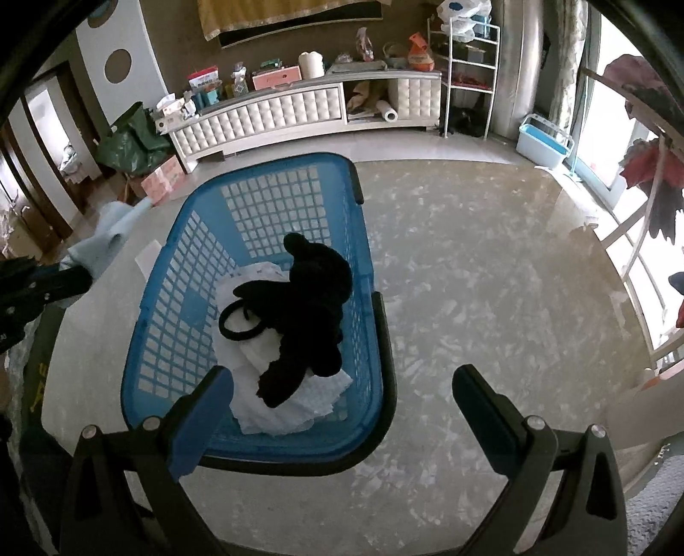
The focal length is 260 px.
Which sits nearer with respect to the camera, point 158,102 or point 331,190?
point 331,190

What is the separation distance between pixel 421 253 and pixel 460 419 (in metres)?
0.210

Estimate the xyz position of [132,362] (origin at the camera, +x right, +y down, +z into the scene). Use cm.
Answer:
(-15.6, 5.3, 14.1)

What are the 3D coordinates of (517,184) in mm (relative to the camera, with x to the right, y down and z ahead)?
(343, -209, 404)

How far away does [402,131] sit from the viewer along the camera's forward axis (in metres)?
1.436

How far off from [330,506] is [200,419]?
197 mm

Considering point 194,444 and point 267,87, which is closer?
point 194,444

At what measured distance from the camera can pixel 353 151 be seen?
4.356 feet

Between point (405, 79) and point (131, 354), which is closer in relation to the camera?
point (131, 354)

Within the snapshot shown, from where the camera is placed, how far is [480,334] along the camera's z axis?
26.4 cm

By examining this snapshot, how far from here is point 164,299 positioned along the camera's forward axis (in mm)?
188

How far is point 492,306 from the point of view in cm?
28.0

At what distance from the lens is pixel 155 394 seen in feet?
0.501

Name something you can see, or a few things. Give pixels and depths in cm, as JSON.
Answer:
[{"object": "small blue tub", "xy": [543, 145], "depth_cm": 104.5}, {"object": "long white quilted cabinet", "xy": [299, 107], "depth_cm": 125.5}, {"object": "basket", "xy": [179, 239], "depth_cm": 21.5}, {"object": "black soft toy", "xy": [308, 308], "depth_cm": 19.0}]

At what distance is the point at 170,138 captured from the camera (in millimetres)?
1267

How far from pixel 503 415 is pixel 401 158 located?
1.426m

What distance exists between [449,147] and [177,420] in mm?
1670

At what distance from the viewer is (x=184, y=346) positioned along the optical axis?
0.670 feet
